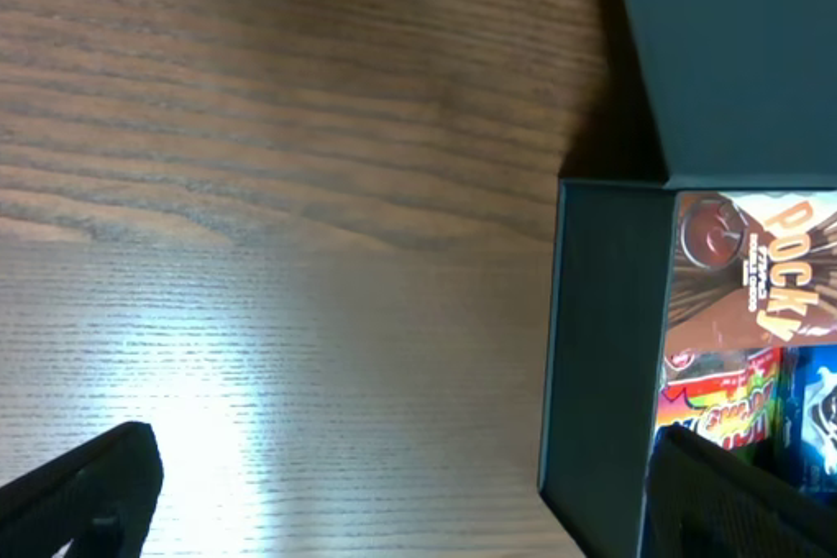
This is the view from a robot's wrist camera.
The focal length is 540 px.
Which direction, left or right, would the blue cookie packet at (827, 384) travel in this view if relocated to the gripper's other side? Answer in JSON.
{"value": "left"}
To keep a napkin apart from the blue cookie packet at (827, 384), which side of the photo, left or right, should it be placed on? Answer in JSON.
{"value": "left"}
